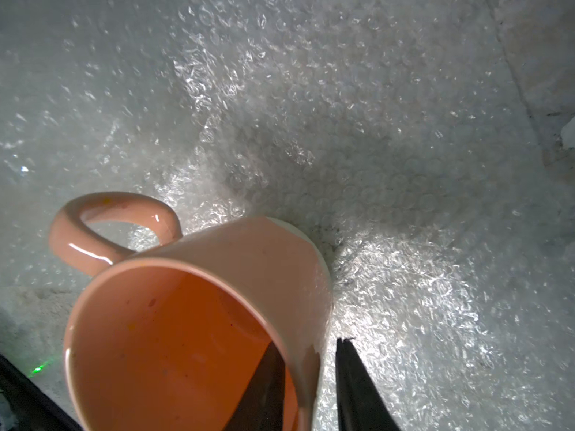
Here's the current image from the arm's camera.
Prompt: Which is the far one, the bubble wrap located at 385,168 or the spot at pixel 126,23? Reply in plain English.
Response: Between the bubble wrap located at 385,168 and the spot at pixel 126,23, the one lying at greater depth is the spot at pixel 126,23.

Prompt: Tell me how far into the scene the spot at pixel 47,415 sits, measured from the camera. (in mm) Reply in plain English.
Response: The depth of the spot at pixel 47,415 is 263 mm.

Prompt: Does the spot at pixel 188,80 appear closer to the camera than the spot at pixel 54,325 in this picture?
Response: yes

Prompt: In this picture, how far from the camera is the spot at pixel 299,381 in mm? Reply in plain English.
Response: The spot at pixel 299,381 has a depth from the camera of 74 mm.

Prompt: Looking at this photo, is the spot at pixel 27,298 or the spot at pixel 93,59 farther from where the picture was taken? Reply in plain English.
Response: Measured from the camera, the farther of the spot at pixel 27,298 and the spot at pixel 93,59 is the spot at pixel 27,298.

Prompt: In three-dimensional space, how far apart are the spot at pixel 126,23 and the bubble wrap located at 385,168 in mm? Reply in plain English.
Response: The straight-line distance between the spot at pixel 126,23 and the bubble wrap located at 385,168 is 201 mm.

